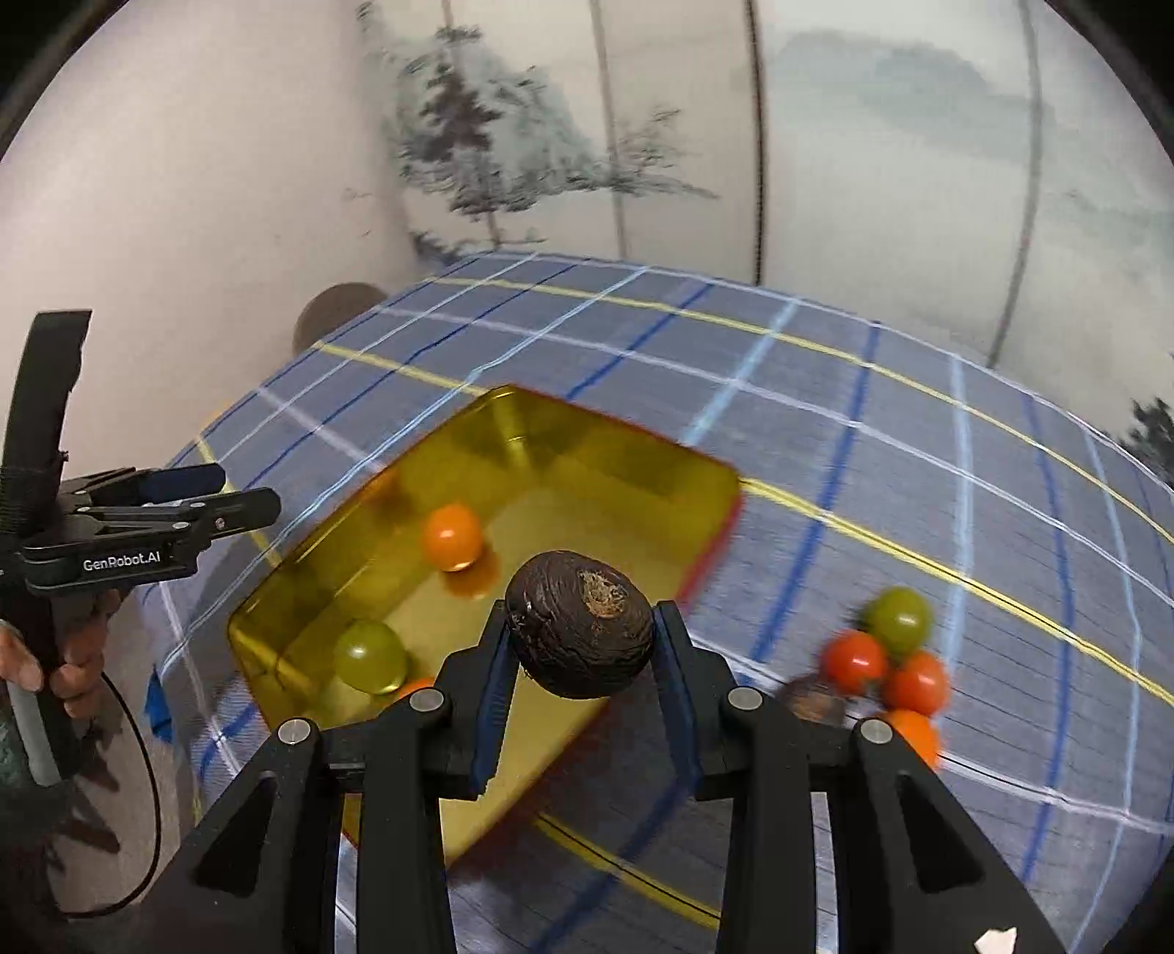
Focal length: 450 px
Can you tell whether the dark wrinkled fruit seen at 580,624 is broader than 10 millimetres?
yes
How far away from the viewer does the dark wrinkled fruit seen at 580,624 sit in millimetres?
99
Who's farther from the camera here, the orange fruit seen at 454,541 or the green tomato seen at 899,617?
orange fruit
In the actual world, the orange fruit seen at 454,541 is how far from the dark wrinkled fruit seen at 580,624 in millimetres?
149
